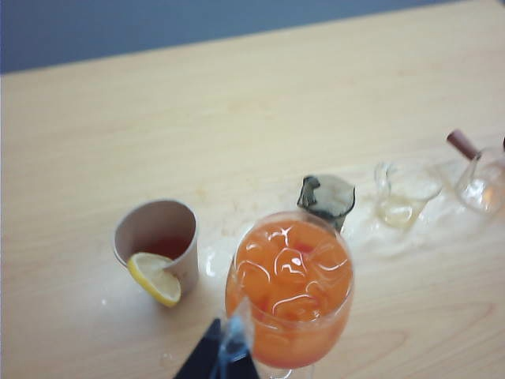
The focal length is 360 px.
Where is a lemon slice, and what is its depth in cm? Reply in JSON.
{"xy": [146, 266], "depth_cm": 29.4}
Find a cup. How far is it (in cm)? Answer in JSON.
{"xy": [160, 227], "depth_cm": 36.8}
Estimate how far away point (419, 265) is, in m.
0.406
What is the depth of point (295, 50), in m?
0.663
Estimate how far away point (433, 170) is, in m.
0.492
